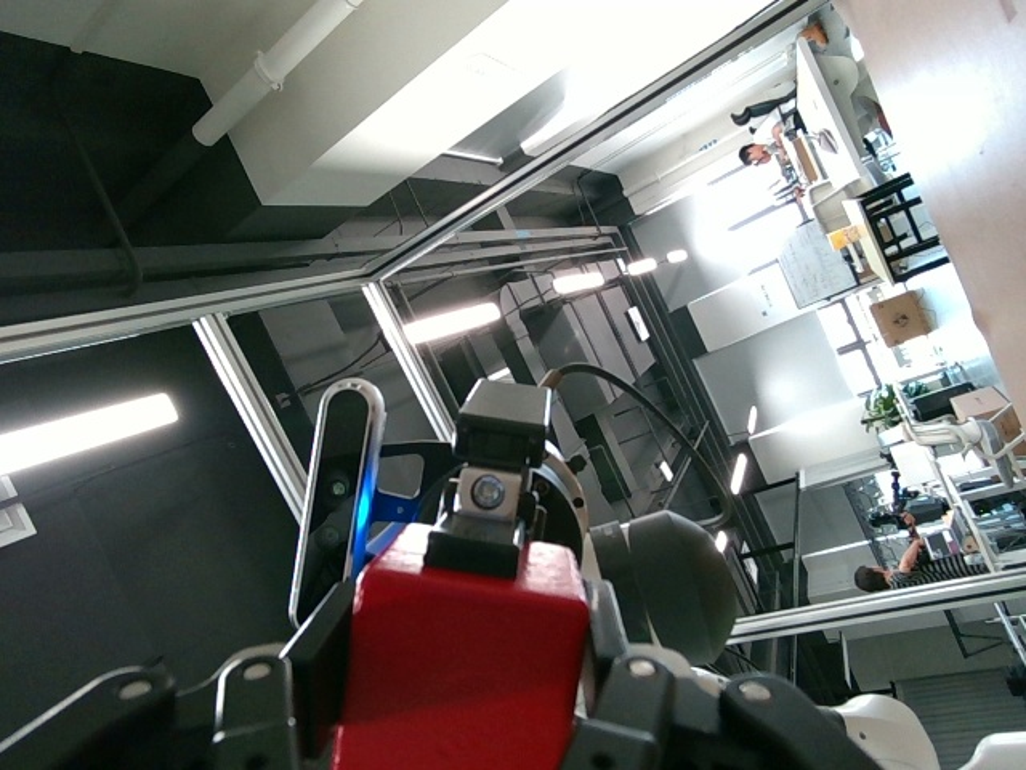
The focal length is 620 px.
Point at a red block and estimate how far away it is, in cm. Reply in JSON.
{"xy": [465, 661], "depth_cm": 13.6}
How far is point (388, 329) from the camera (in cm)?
170.4
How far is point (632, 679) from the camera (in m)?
0.11
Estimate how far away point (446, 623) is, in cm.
13.7
